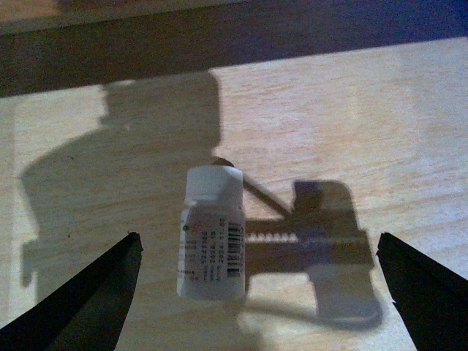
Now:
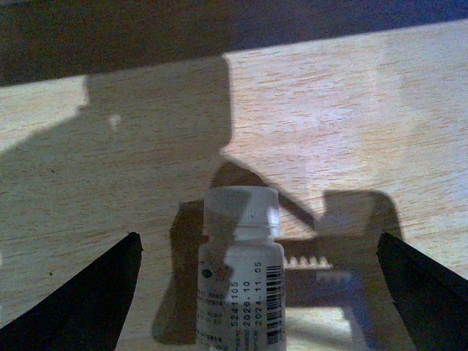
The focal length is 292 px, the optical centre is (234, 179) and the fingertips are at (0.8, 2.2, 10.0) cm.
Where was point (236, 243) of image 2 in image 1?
[207, 206]
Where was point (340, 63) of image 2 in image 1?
[300, 77]
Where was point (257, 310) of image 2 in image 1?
[220, 252]
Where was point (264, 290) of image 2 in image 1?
[226, 238]
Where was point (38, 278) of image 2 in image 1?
[58, 239]
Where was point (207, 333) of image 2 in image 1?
[184, 269]
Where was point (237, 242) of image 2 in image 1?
[208, 205]
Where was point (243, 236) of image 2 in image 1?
[213, 201]
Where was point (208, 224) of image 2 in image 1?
[188, 193]
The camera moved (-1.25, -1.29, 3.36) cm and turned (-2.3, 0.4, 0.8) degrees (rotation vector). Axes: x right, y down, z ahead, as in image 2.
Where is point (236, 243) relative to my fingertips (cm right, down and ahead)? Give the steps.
In image 1: (207, 206)
Lens distortion: small
With the camera's turn undone = (207, 206) rotated by (2.3, -0.4, -0.8) degrees = (205, 195)
Parallax in y = 195 - 243 = -48 px
Pixels from centre = 195 - 179 = 16 px
Depth = (focal length × move down - pixels from centre × move ahead) / parallax = (292 × (-1.29) - 16 × 3.36) / (-48) = (-376.68 - 53.76) / (-48) = -430.44 / (-48) = 9.0 cm
Right of the camera = (x - centre x) × depth / focal length = (236 - 234) × 9.0 / 292 = 0.1 cm
Down from the camera = (y - centre y) × depth / focal length = (243 - 179) × 9.0 / 292 = 2.0 cm
From the fingertips = (right, down, depth) - fingertips = (0.1, 2.0, 9.0) - (0.8, 2.2, 10.0) = (-0.7, -0.2, -1.0) cm
Between the fingers? yes
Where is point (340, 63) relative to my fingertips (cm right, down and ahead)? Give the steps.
In image 1: (300, 77)
Lens distortion: small
With the camera's turn undone = (300, 77) rotated by (2.3, -0.4, -0.8) degrees = (297, 63)
Parallax in x = 297 - 340 = -43 px
Pixels from centre = 297 - 234 = 63 px
Depth = (focal length × move right - pixels from centre × move ahead) / parallax = (292 × (-1.25) - 63 × 3.36) / (-43) = (-365 - 211.68) / (-43) = -576.68 / (-43) = 13.4 cm
Right of the camera = (x - centre x) × depth / focal length = (340 - 234) × 13.4 / 292 = 4.9 cm
Down from the camera = (y - centre y) × depth / focal length = (63 - 179) × 13.4 / 292 = -5.3 cm
From the fingertips = (right, down, depth) - fingertips = (4.9, -5.3, 13.4) - (0.8, 2.2, 10.0) = (4.1, -7.5, 3.4) cm
Between the fingers? no
